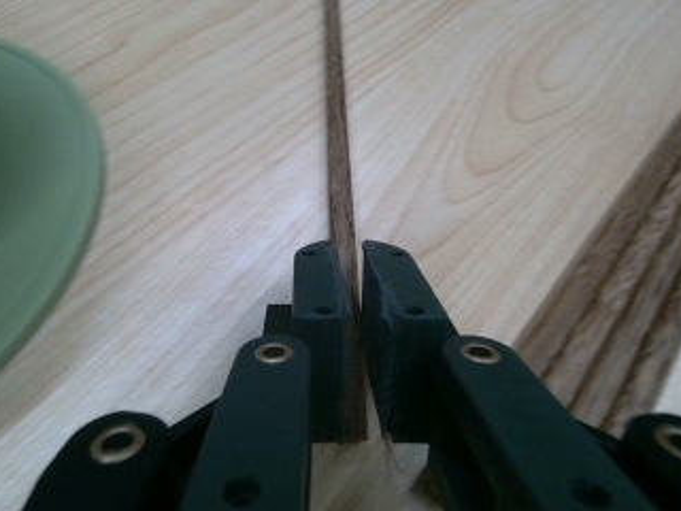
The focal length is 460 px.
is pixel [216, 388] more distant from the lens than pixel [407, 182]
No.
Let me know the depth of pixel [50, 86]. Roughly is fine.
142 mm.
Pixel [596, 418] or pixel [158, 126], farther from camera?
Pixel [158, 126].
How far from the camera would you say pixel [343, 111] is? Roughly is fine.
152 mm.
